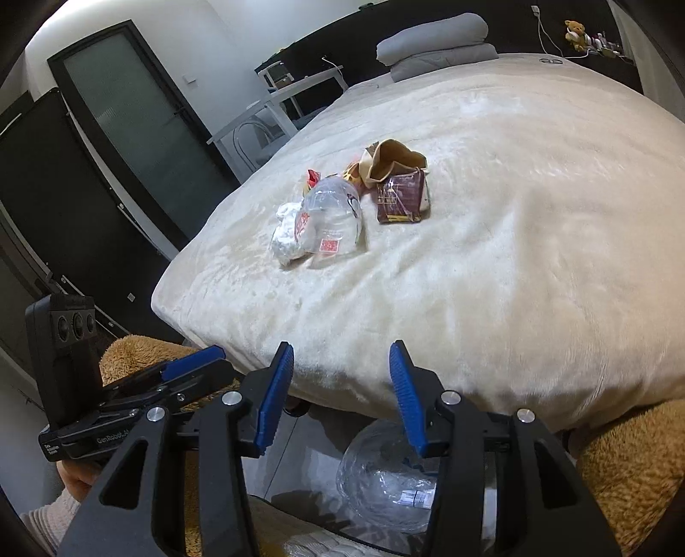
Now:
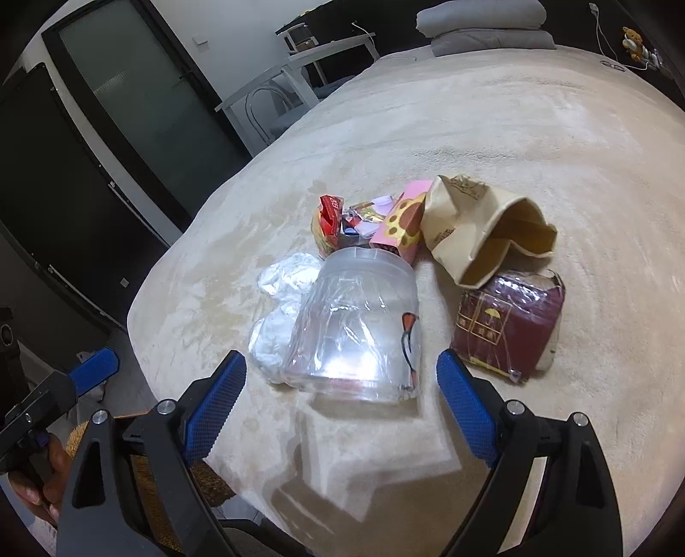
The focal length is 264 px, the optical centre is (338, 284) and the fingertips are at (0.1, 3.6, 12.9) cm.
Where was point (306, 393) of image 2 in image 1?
[306, 262]
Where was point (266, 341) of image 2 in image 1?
[284, 231]
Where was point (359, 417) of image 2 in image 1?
[336, 262]
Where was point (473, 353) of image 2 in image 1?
[387, 213]
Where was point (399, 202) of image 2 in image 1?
[348, 166]
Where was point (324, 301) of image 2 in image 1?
[309, 206]
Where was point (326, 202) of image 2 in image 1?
[311, 173]
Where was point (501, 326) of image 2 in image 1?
[396, 194]
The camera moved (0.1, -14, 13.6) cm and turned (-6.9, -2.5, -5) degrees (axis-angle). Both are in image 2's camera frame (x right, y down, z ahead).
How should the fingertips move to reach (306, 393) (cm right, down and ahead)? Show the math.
Match in image 1: (306, 262)
Lens distortion: small
Corrected for the turn = (306, 262) rotated by (6.9, 2.5, 5) degrees = (321, 227)
Shift in y = 227 − 393 = -166 px
Pixels from centre = 227 − 284 = -57 px
Depth = (focal length × move down − pixels from centre × move ahead) ÷ shift = (264 × (-14) − (-57) × 13.6) ÷ (-166) = (-3696 − (-775.2)) ÷ (-166) = -2920.8 ÷ (-166) = 17.6 cm
Right of the camera ≈ -2.3 cm
Down from the camera ≈ 7.8 cm
Offset = (right, down, depth) − fingertips = (-2.3, 7.8, 17.6) − (0.1, 3.6, 12.9) = (-2.4, 4.2, 4.7) cm
Would closing now pinch that exact spot? no
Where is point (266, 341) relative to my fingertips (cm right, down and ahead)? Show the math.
Match in image 1: (284, 231)
Lens distortion: small
Corrected for the turn = (284, 231) rotated by (6.9, 2.5, 5) degrees = (301, 193)
Shift in y = 193 − 341 = -148 px
Pixels from centre = 193 − 284 = -91 px
Depth = (focal length × move down − pixels from centre × move ahead) ÷ shift = (264 × (-14) − (-91) × 13.6) ÷ (-148) = (-3696 − (-1237.6)) ÷ (-148) = -2458.4 ÷ (-148) = 16.6 cm
Right of the camera ≈ -4.8 cm
Down from the camera ≈ 3.7 cm
Offset = (right, down, depth) − fingertips = (-4.8, 3.7, 16.6) − (0.1, 3.6, 12.9) = (-4.9, 0.1, 3.7) cm
Would closing now pinch that exact spot? no
